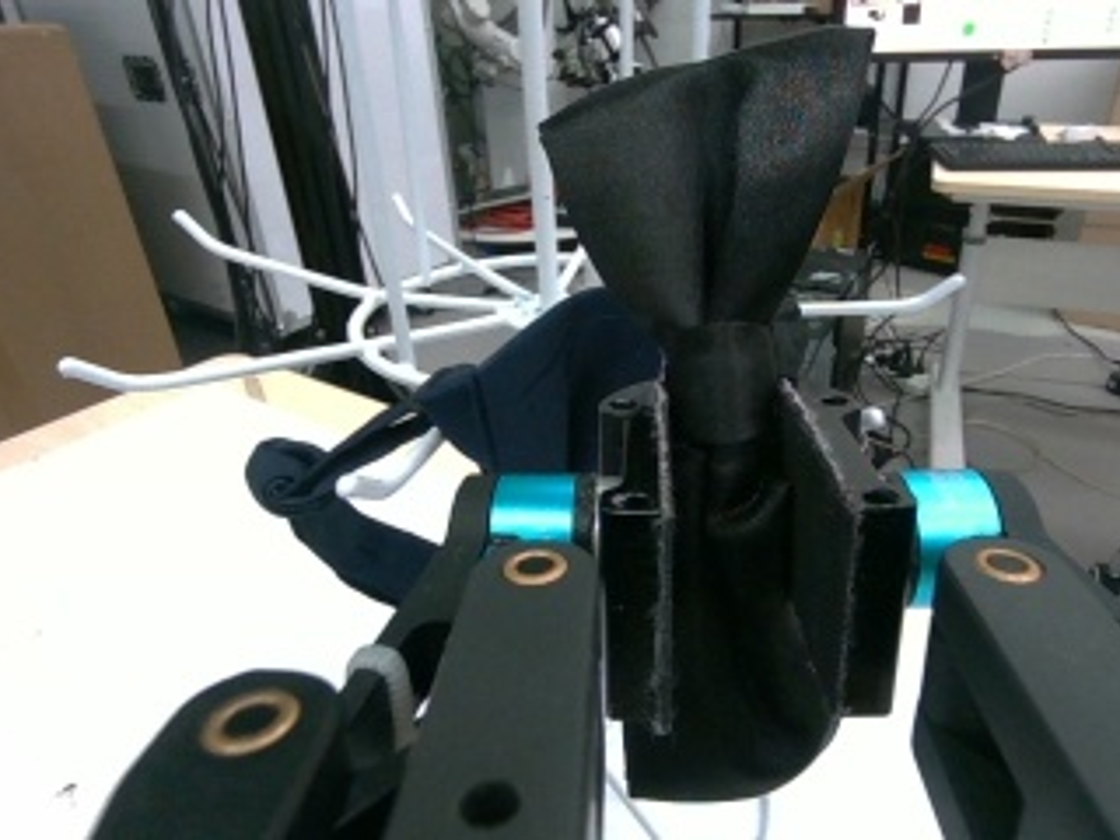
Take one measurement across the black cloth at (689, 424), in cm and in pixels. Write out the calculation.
True size ≈ 9.1 cm
Endpoints: (670, 795), (708, 61)
Size in the image = √((708 - 670)² + (795 - 61)²) = 735 px
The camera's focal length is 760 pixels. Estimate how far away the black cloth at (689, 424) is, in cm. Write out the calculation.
Depth = focal length × true size / size in the image = 760 × 9.1 / 735 = 9.4 cm
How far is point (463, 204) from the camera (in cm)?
284.4
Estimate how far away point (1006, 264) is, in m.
1.640
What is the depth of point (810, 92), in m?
0.090
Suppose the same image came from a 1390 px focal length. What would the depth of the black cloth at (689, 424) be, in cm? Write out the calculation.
Depth = focal length × true size / size in the image = 1390 × 9.1 / 735 = 17.2 cm
